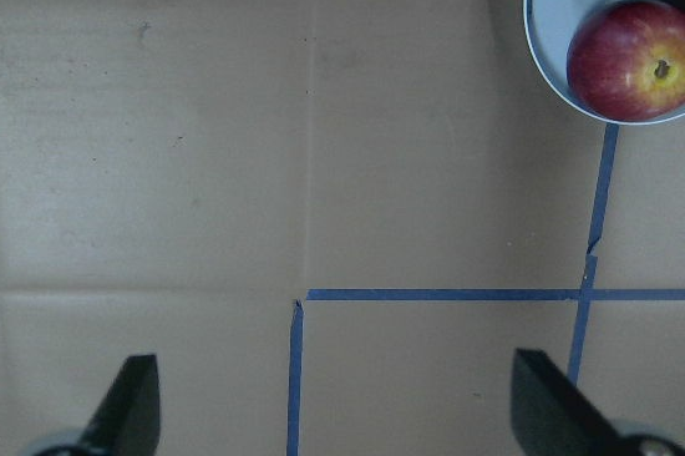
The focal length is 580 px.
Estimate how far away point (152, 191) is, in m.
0.445
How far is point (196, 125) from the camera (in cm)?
43.3
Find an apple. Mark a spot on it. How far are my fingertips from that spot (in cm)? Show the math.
Where the fingertips would meet: at (331, 367), depth ≈ 16.0 cm
Apple: at (625, 66), depth ≈ 36.3 cm
Forward = object depth − fingertip depth = 36.3 − 16.0 = 20.3 cm
Right of the fingertips ≈ 20.0 cm
Down from the fingertips ≈ -11.6 cm
Straight-line distance = √(forward² + right² + down²) = √(20.3² + 20.0² + (-11.6)²) = 30.8 cm
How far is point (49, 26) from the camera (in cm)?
41.3
